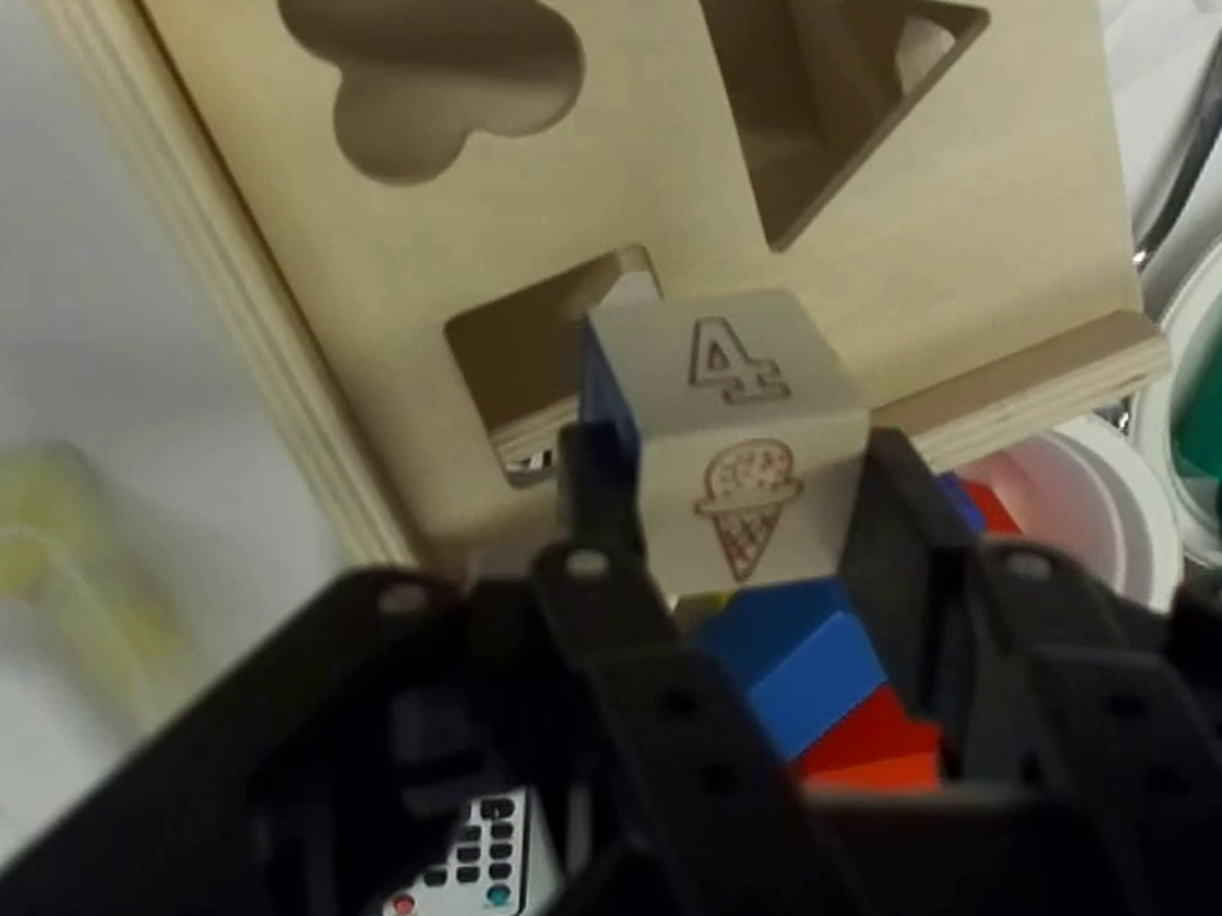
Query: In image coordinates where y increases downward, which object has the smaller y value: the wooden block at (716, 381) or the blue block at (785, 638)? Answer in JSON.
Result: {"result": "the wooden block"}
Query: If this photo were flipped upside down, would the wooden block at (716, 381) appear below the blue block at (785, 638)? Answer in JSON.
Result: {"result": "yes"}
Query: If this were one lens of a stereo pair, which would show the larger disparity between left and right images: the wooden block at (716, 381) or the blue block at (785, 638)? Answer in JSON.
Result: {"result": "the wooden block"}
